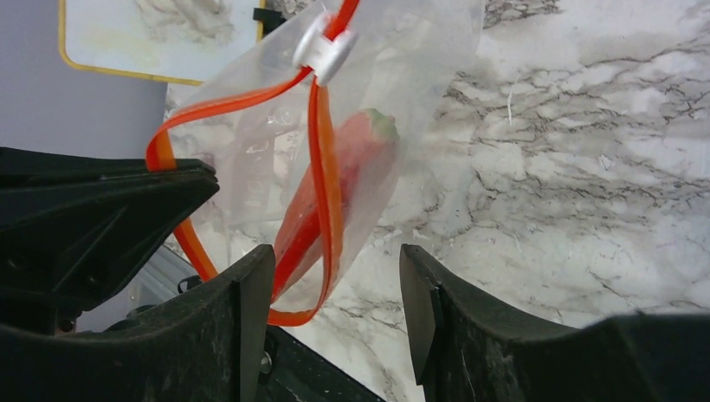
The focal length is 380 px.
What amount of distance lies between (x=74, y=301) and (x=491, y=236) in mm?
280

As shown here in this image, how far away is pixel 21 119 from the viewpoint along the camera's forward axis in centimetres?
50.3

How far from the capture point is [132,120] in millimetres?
612

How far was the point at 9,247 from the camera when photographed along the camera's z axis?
144 millimetres

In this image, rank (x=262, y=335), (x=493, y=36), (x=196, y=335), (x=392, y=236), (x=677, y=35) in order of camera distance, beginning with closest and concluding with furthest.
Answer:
(x=196, y=335), (x=262, y=335), (x=677, y=35), (x=493, y=36), (x=392, y=236)

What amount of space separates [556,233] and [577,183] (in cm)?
4.0

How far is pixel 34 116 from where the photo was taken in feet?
1.683

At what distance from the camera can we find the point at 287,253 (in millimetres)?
199

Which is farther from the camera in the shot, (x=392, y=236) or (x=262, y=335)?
(x=392, y=236)

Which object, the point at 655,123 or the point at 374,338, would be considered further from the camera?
the point at 374,338

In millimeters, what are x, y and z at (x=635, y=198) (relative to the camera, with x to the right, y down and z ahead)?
(191, -1, 254)

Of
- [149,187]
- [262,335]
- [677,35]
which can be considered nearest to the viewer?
[262,335]

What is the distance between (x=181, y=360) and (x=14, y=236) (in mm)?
125

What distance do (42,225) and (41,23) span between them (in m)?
0.520

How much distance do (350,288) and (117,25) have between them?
38.1 centimetres

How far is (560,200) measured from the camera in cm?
28.0

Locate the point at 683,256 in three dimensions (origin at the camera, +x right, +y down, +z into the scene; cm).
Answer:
(21.3, 3.6, 24.0)

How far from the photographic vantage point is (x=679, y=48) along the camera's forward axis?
0.783 feet

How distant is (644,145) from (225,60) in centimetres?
40.7

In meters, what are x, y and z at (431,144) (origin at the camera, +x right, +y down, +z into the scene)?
(0.069, -0.051, 0.339)

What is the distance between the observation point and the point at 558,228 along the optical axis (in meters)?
0.282

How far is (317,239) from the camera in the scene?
192 millimetres

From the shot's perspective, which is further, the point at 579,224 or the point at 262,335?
the point at 579,224
